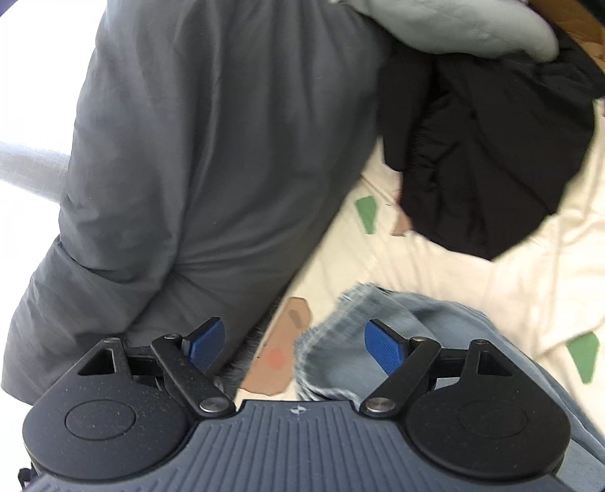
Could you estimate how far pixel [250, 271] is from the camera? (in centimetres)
40.9 cm.
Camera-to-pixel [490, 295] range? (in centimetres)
23.8 cm.
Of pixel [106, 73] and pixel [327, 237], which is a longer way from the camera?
Pixel [327, 237].
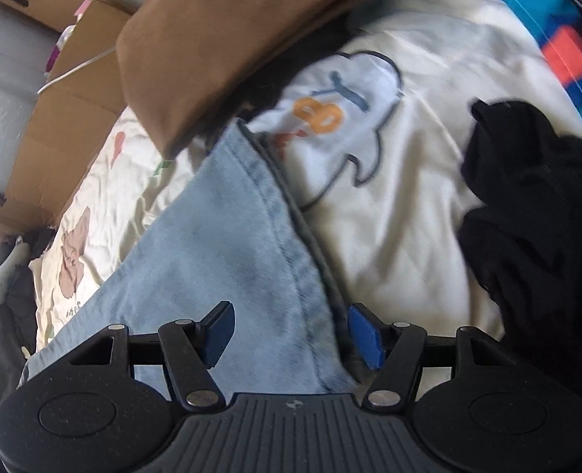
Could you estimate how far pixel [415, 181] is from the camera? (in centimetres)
17.6 cm.
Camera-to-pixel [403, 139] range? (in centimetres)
18.0 cm.
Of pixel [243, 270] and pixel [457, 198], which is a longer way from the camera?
Pixel [243, 270].
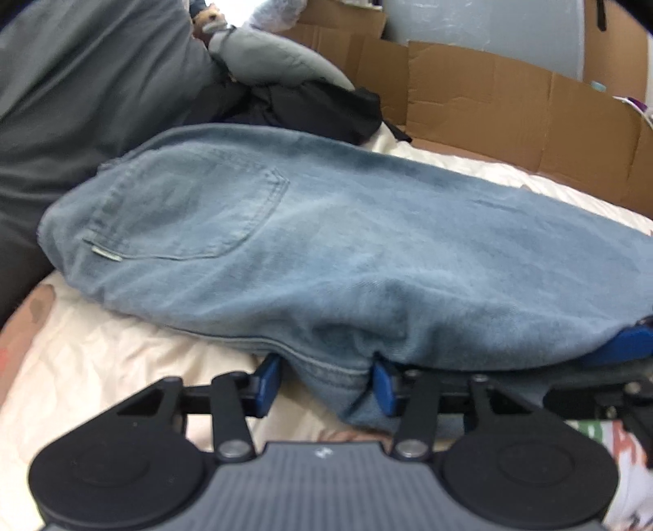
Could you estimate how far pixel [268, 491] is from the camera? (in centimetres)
4.7 cm.
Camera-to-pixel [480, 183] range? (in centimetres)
28.6 cm.
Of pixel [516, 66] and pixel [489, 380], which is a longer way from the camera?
Pixel [516, 66].
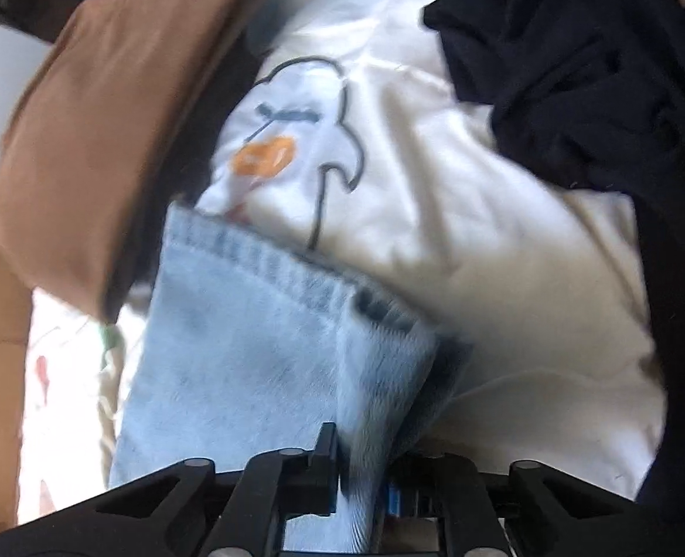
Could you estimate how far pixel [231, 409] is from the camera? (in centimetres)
21.2 cm.
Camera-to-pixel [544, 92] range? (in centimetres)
13.9 cm.
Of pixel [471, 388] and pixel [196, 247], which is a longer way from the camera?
Pixel [196, 247].
